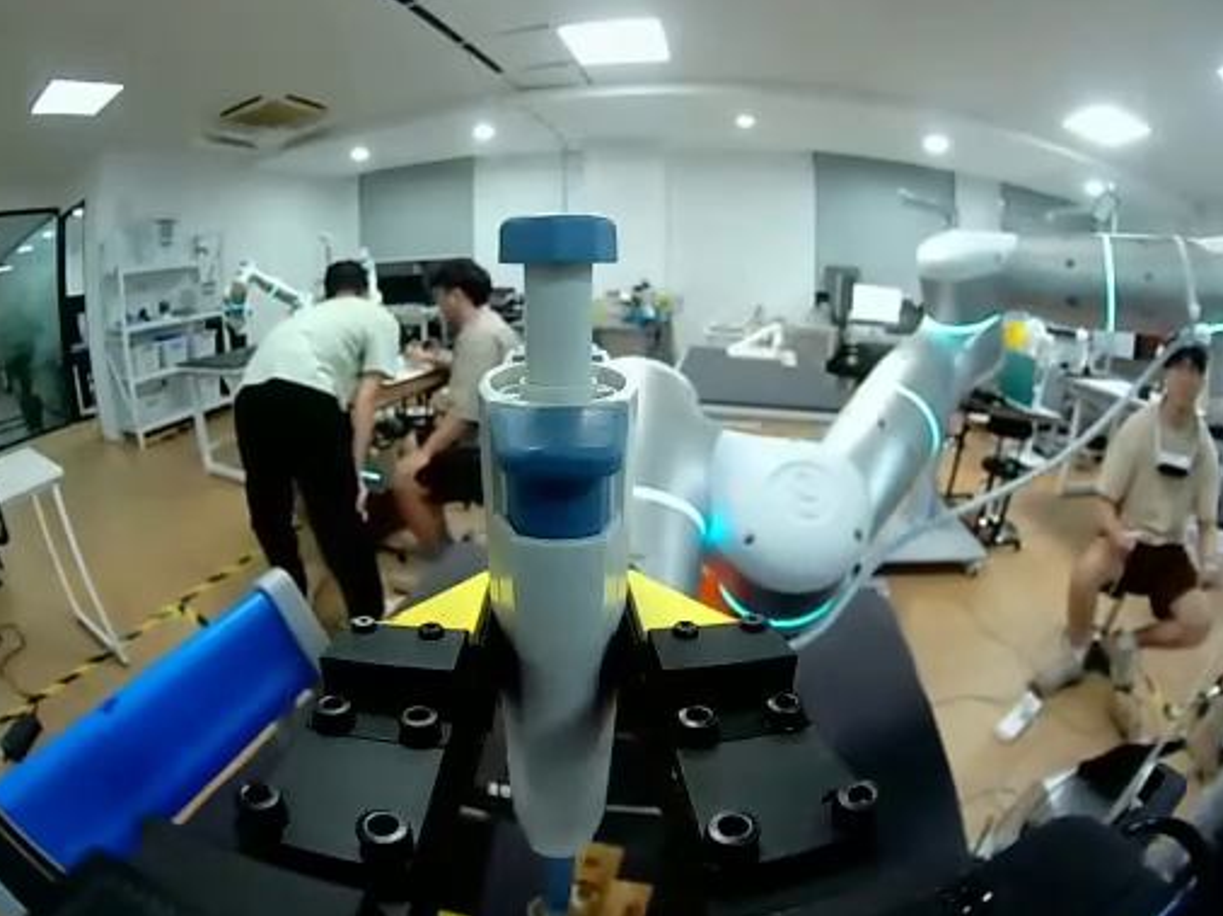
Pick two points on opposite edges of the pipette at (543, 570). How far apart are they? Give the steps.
Physical size ≈ 3.0 cm
Opposite edges: (489, 570), (627, 570)
Size in the image = 627 - 489 = 138 px
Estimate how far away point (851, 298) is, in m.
4.384
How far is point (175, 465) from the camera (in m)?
2.935
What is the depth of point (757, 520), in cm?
27.0
